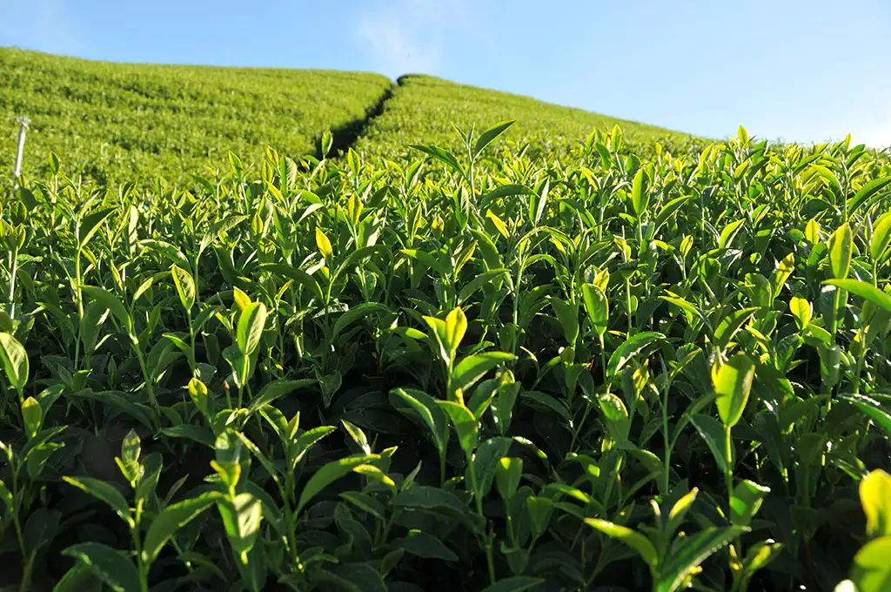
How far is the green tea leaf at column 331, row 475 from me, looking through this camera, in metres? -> 0.459 metres.
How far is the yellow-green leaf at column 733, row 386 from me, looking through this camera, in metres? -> 0.444 metres.
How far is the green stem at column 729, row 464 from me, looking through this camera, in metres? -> 0.462 metres.
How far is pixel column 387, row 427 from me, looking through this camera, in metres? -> 0.619 metres.
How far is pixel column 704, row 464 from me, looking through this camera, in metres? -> 0.588 metres.
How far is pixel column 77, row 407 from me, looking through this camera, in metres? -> 0.654 metres.
